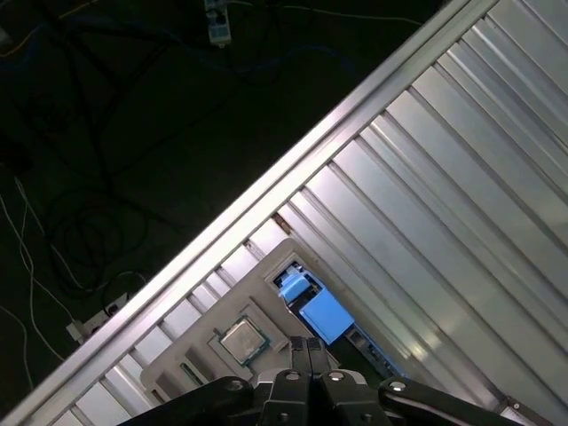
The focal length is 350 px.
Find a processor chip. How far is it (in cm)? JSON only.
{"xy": [243, 341], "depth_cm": 33.6}
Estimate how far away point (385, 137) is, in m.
0.37
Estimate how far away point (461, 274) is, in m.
0.36
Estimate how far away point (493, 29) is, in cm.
38.5
